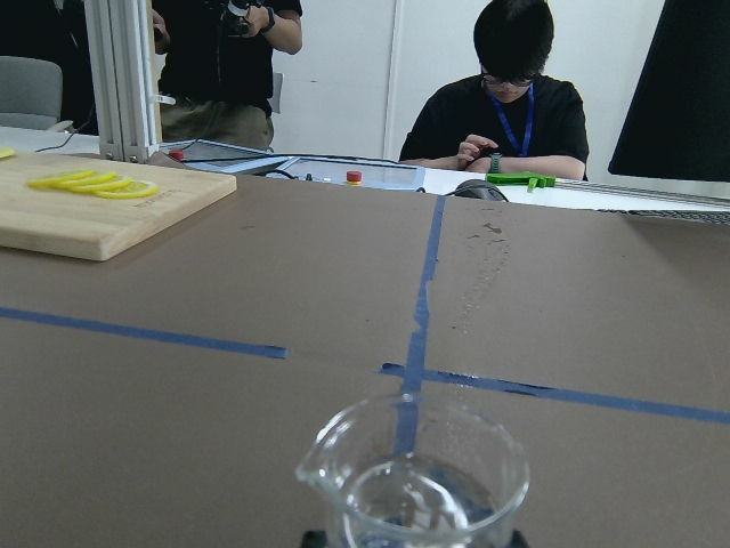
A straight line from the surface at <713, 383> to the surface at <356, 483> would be twenty-two centimetres long.
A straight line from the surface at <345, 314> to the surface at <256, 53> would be one hundred fifty-four centimetres long.
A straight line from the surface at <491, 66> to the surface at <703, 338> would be one hundred twenty centimetres long.
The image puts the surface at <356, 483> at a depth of twenty centimetres.
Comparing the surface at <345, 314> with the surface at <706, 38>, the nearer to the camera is the surface at <345, 314>.
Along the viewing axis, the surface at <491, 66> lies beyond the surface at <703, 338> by one hundred four centimetres.
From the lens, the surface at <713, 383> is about thirty centimetres away.
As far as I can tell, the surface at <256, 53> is one hundred sixty-six centimetres from the camera.
